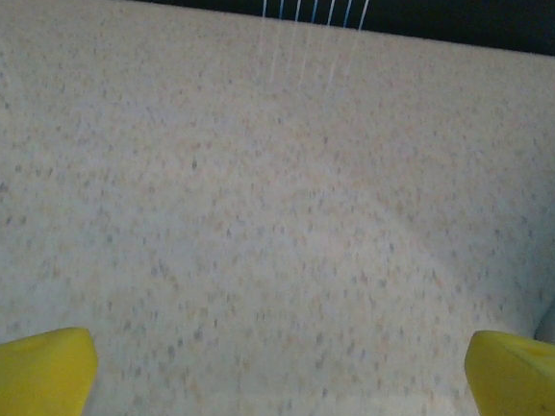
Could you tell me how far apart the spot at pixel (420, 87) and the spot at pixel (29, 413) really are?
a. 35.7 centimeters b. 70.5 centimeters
a.
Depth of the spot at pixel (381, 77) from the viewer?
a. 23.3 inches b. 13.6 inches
b.
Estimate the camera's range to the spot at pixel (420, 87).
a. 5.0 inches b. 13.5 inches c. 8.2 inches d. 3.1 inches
b.
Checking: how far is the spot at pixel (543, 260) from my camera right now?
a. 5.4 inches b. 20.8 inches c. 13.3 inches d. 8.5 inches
d.
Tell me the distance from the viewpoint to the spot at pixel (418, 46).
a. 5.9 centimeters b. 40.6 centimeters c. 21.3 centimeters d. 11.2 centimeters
b.
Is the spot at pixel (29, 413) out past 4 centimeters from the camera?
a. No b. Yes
b.
